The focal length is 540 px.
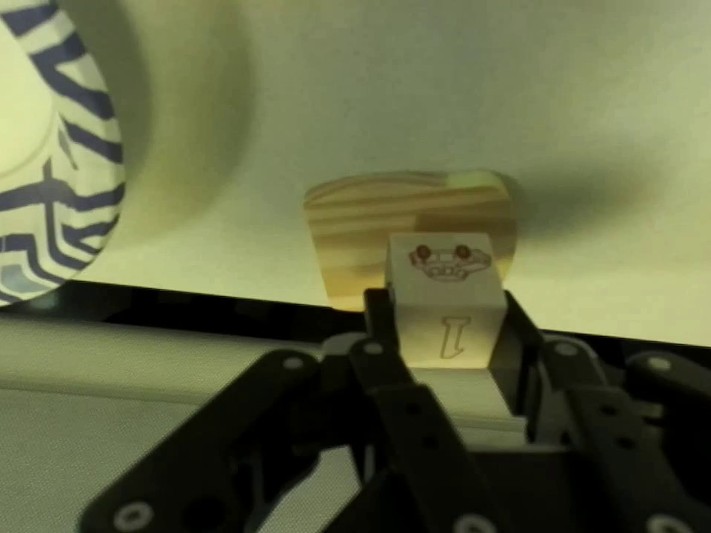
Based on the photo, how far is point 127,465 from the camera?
24.8cm

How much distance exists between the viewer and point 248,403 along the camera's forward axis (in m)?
0.104

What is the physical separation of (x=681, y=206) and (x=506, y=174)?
0.060m

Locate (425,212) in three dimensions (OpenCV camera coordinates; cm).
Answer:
(2.2, -1.7, 17.5)

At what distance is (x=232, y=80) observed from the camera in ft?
0.480

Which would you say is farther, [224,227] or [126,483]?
[224,227]

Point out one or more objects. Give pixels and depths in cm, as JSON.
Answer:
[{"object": "wooden mat", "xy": [352, 229], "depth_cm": 18.1}, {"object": "square block", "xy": [448, 266], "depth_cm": 15.8}, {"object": "patterned bowl", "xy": [81, 200], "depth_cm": 13.1}]

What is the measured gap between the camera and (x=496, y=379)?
0.157m

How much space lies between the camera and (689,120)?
15.6 centimetres

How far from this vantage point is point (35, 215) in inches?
6.06

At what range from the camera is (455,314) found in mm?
150

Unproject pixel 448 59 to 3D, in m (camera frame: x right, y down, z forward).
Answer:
(0.024, -0.054, 0.142)

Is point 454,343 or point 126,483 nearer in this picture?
point 126,483

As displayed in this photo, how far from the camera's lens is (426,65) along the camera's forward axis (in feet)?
0.470

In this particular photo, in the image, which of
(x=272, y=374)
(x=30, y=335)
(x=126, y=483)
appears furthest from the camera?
(x=30, y=335)

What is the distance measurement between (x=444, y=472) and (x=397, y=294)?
7.4cm

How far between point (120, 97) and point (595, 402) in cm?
14.0

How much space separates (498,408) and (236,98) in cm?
22.2
